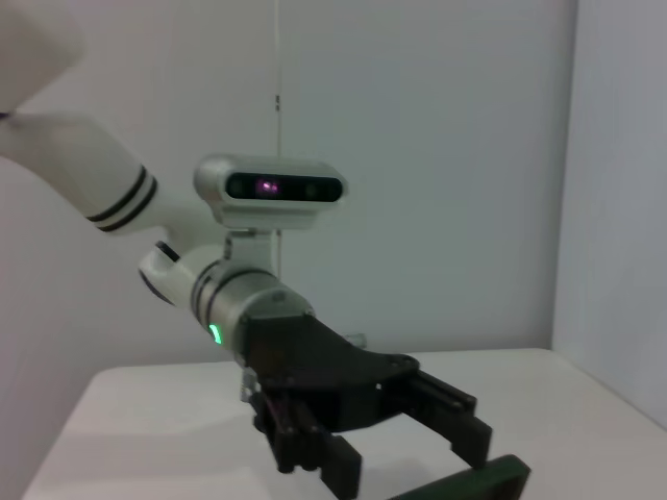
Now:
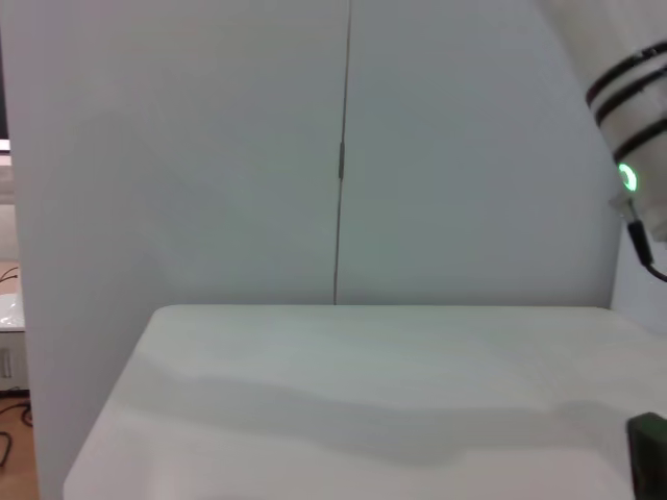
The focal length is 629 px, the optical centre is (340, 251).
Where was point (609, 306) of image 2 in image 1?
[550, 346]
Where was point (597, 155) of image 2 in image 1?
[530, 202]
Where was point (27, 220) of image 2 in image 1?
out of view
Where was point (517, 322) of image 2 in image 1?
[459, 369]
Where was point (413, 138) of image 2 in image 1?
[348, 193]
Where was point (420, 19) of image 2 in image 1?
[348, 80]
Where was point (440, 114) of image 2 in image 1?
[373, 169]
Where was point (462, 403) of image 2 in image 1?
[390, 467]
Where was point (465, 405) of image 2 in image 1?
[393, 470]
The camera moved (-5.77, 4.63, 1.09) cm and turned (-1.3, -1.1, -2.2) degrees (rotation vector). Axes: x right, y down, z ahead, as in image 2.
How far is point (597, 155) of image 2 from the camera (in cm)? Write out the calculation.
Same point in image 1: (530, 202)
Lens distortion: small
Corrected for the turn = (530, 202) rotated by (1.3, 1.1, 2.2) degrees = (546, 195)
Shift in x = 546 − 597 = -51 px
Pixels from centre = 546 − 340 = 206 px
Depth = (focal length × move right − pixels from centre × move ahead) / shift = (629 × (-5.77) − 206 × 1.09) / (-51) = (-3629.33 − 224.54) / (-51) = -3853.87 / (-51) = 75.6 cm
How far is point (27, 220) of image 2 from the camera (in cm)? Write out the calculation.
Same point in image 1: out of view, so can't triangulate
Depth by eye ≈ 69.7 cm
